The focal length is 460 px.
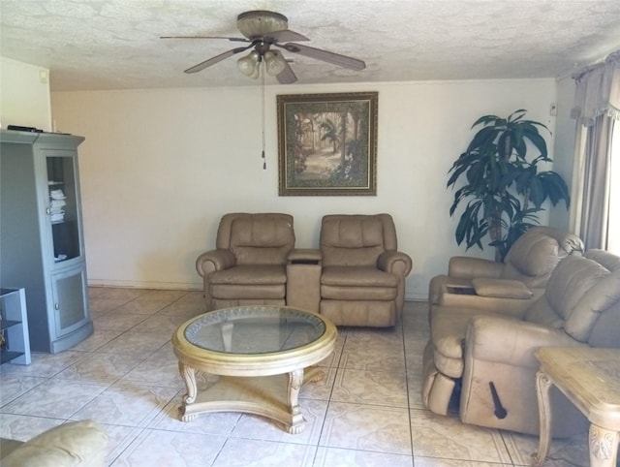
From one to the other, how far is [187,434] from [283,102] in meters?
3.49

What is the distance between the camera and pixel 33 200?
133 inches

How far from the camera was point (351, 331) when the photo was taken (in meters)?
4.04

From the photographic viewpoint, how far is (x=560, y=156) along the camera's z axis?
4.34 m

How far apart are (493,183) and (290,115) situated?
7.12 feet

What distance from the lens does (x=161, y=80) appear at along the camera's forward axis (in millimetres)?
4613

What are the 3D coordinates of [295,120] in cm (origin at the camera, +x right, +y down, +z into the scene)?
(-15, -120, 488)

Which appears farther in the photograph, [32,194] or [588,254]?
[32,194]

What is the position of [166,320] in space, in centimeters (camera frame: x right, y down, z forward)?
(-136, 82, 431)

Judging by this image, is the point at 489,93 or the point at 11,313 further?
the point at 489,93

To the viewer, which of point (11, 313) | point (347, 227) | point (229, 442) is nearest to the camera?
point (229, 442)

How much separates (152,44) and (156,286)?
3058 millimetres

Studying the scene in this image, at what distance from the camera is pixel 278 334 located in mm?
2809

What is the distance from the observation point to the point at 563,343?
2.21 m

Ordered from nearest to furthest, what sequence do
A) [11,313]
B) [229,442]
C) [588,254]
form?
[229,442] < [588,254] < [11,313]

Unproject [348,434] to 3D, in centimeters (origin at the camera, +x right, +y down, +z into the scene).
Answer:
(20, 107, 245)

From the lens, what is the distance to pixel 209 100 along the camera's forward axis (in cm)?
504

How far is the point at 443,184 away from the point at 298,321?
2.55m

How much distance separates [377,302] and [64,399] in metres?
2.41

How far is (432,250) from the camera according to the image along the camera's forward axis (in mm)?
4887

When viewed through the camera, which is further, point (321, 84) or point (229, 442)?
point (321, 84)

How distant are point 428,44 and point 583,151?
4.72 feet

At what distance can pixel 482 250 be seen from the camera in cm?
472
